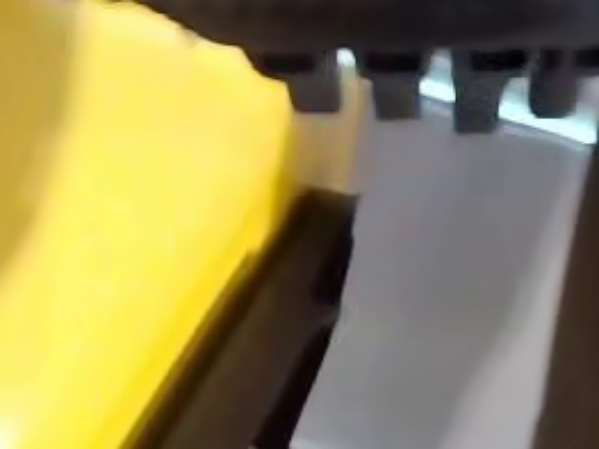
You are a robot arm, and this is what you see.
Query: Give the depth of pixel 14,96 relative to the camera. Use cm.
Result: It's 14.0cm away.
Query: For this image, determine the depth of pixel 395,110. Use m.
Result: Estimated at 0.118m.
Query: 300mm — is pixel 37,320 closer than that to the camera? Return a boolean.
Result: true
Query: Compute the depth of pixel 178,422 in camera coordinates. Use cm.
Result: It's roughly 27.5cm from the lens.
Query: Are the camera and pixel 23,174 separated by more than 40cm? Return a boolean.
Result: false
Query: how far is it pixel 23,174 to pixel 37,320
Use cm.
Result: They're about 4.1cm apart.
